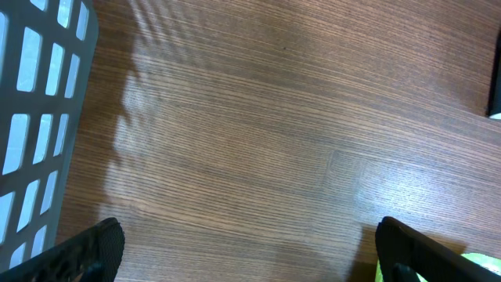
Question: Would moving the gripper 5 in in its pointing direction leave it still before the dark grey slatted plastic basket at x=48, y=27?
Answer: no

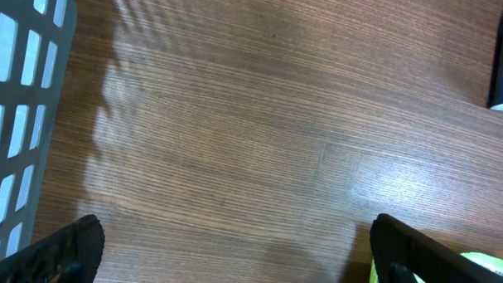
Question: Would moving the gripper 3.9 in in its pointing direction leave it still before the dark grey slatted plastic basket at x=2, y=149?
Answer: no

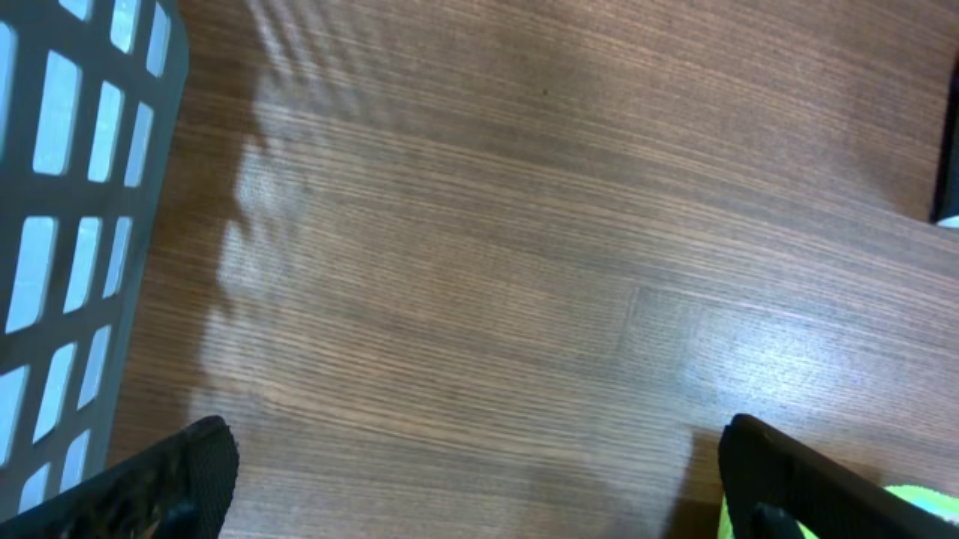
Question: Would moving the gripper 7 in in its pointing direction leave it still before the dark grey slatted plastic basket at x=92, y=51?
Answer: no

